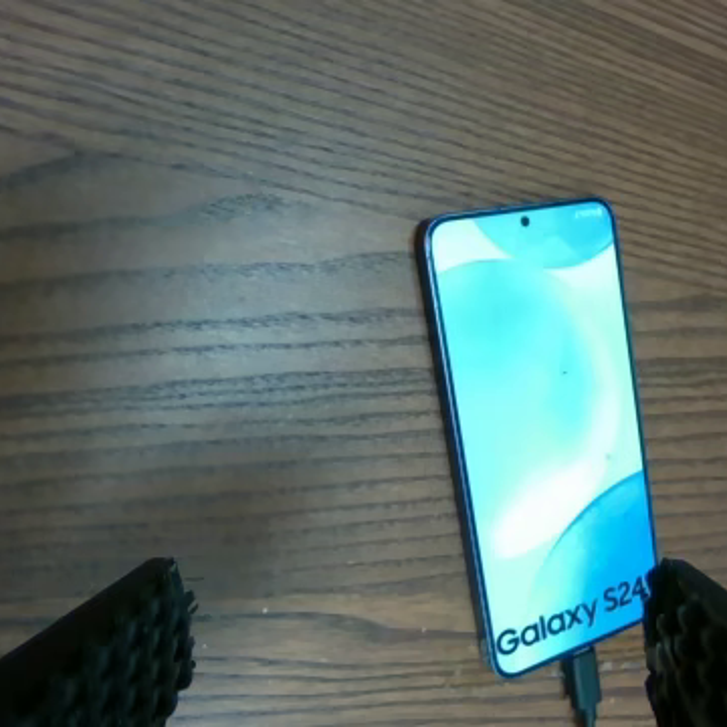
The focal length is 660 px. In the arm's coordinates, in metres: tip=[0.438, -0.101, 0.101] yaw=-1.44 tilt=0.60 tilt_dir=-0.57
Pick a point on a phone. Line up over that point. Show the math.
Phone: pixel (538, 437)
Spot straight below the gripper: (246, 471)
Gap right in the picture ≈ 0.098 m
Gap up in the picture ≈ 0.008 m
Picture right, in the arm's axes = (cos(yaw), sin(yaw)) = (cos(-1.44), sin(-1.44)) = (0.130, -0.991)
Picture up, in the arm's axes = (-sin(yaw), cos(yaw)) = (0.991, 0.130)
Move = gap right * picture right + gap up * picture up = 0.098 * (0.130, -0.991) + 0.008 * (0.991, 0.130) = (0.021, -0.096) m
New position = tip + move = (0.438, -0.101) + (0.021, -0.096) = (0.459, -0.197) m
Distance to move = sqrt(0.021^2 + (-0.096)^2) = 0.098 m
Lined up to begin with (within 0.02 m)? 0.098 >= 0.02, so no
